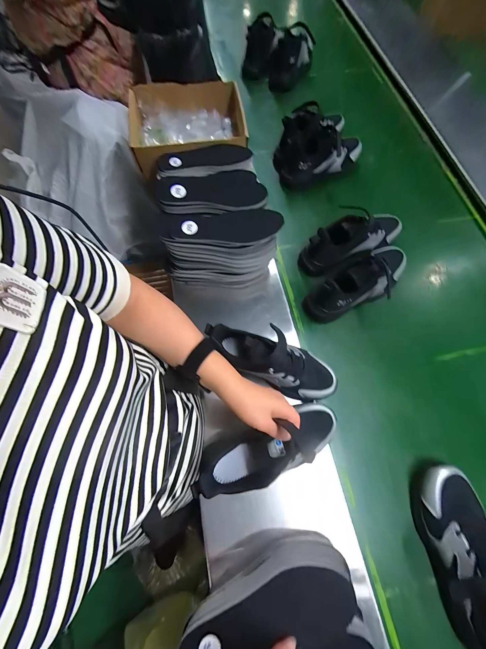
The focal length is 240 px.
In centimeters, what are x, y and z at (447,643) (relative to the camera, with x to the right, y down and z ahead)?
(29.6, 46.1, 35.2)

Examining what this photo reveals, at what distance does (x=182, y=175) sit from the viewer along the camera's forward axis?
0.512 meters

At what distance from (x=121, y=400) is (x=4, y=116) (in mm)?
1884

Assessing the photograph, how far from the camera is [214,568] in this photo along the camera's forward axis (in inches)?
15.55

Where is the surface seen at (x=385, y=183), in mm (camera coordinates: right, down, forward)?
(383, -379, 654)

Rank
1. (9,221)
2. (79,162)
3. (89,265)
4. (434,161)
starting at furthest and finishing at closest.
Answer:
(79,162) > (434,161) > (89,265) > (9,221)

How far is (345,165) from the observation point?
0.677 metres

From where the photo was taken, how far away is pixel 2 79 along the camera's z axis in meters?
1.102

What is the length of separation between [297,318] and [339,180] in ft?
1.439

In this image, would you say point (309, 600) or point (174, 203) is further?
point (174, 203)

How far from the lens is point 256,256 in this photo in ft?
1.491

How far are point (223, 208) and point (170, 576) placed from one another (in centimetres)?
111.3

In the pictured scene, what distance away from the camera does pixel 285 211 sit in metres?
0.759

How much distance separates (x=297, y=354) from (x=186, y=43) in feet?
2.161

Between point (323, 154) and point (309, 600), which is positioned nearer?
point (309, 600)

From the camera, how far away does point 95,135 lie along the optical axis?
0.667 m

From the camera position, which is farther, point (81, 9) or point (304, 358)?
point (81, 9)

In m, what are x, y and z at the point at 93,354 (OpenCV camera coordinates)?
(-0.120, 0.024, 0.194)

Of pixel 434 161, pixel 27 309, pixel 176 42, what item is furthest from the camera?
pixel 434 161

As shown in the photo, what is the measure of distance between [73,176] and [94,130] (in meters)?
0.155

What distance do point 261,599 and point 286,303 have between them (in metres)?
0.457

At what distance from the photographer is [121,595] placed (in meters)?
0.909

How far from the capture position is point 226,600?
321mm
